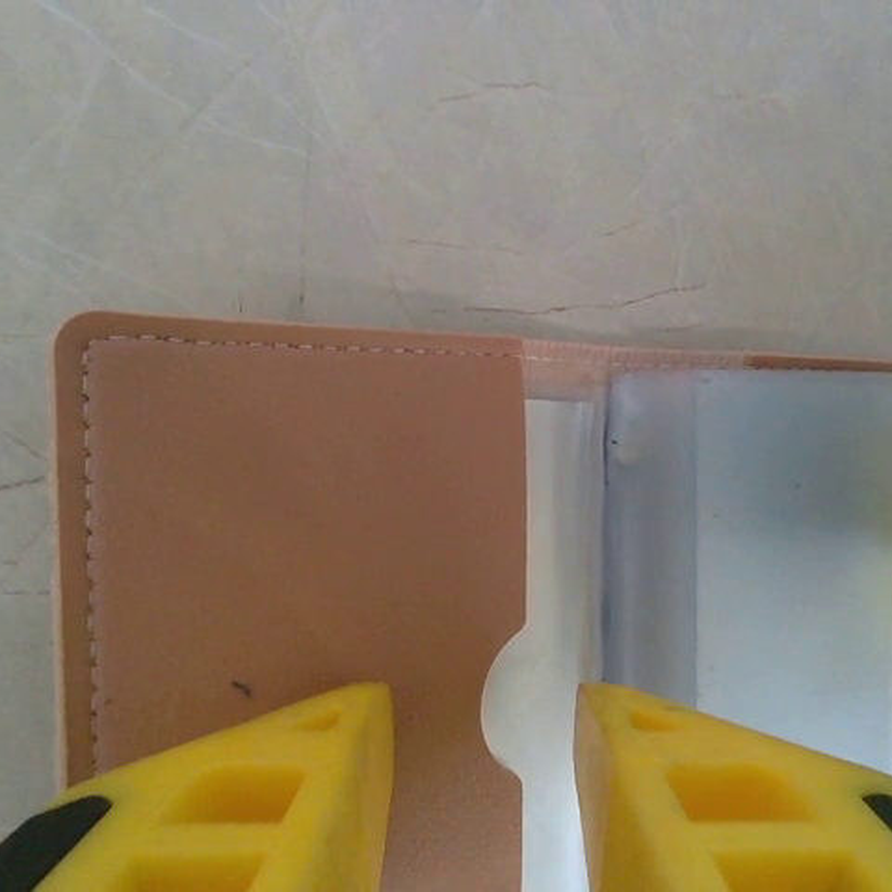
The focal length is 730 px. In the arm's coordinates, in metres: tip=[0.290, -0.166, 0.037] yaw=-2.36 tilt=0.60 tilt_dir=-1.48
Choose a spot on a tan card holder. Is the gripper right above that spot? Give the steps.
Tan card holder: at (294, 500)
Where the gripper would land: (452, 696)
Offset right in the picture ≈ -0.022 m
Offset up in the picture ≈ 0.029 m
Picture right, in the arm's axes = (cos(yaw), sin(yaw)) = (cos(-2.36), sin(-2.36)) = (-0.710, -0.704)
Picture up, in the arm's axes = (-sin(yaw), cos(yaw)) = (0.704, -0.710)
Move = offset right × picture right + offset up × picture up = -0.022 × (-0.710, -0.704) + 0.029 × (0.704, -0.710) = (0.036, -0.005) m
Target = tip + move = (0.290, -0.166) + (0.036, -0.005) = (0.326, -0.171) m
Distance to move = √(0.036² + (-0.005)²) = 0.036 m
Lined up (within 0.02 m)? 0.036 ≥ 0.02, so no
